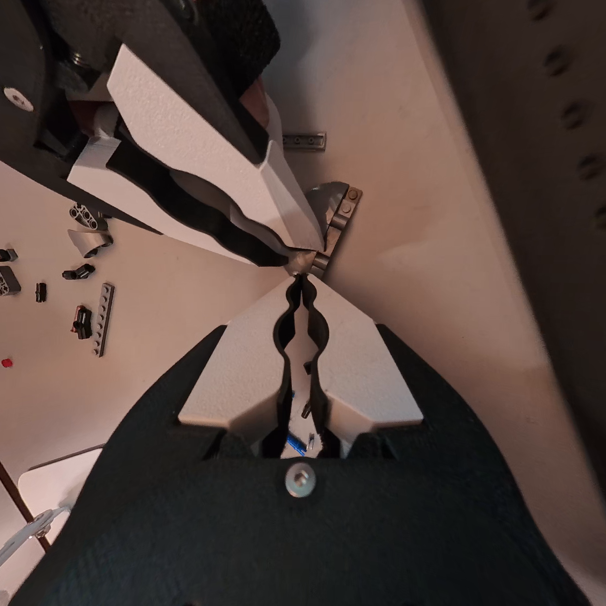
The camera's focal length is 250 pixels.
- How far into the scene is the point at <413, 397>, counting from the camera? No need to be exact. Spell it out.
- Seven centimetres
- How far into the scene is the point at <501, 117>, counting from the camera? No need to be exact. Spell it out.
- Eleven centimetres
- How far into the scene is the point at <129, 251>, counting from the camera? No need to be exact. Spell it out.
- Nineteen centimetres
